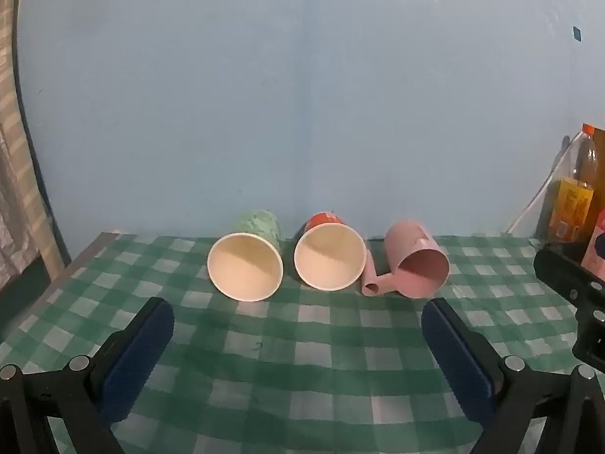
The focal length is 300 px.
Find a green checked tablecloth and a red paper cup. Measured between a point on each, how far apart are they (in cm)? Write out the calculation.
Green checked tablecloth: at (298, 371), depth ≈ 24.8 cm
Red paper cup: at (330, 254), depth ≈ 40.3 cm
Gap in the image plane ≈ 9.9 cm
Depth gap = 40.3 - 24.8 = 15.5 cm
Distance = √(gap in the image plane² + depth gap²) = √(9.9² + 15.5²) = 18.4 cm
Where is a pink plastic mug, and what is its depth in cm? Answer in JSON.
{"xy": [415, 266], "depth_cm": 37.2}
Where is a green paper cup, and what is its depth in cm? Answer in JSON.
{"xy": [247, 261], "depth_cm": 38.4}
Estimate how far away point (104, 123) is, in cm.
40.0
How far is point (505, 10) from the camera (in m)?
0.329
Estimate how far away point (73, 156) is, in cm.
41.7
